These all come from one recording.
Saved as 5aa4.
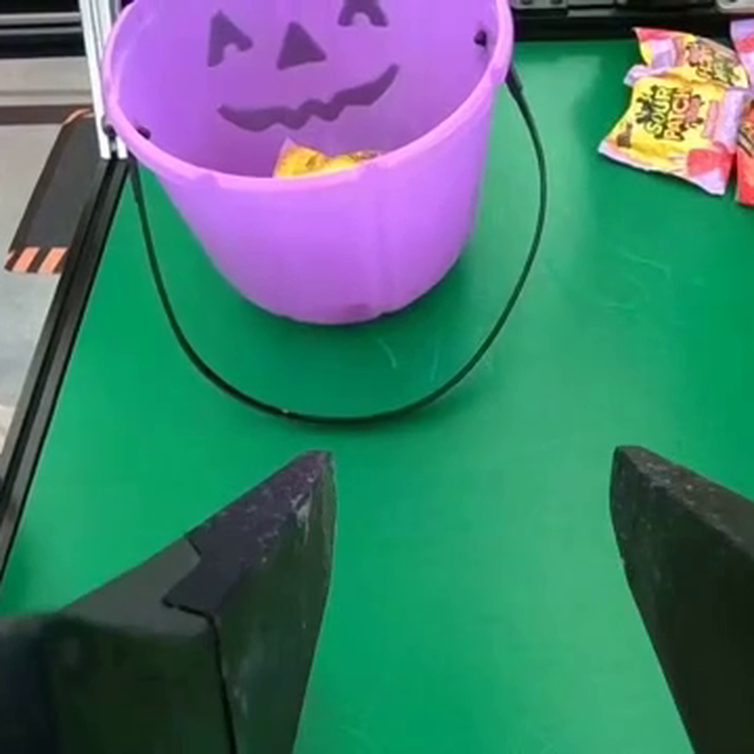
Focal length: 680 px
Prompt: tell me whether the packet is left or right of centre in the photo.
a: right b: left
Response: a

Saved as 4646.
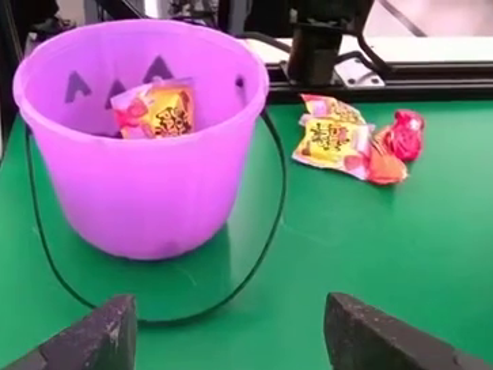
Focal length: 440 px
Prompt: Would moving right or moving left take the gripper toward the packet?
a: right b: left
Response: b

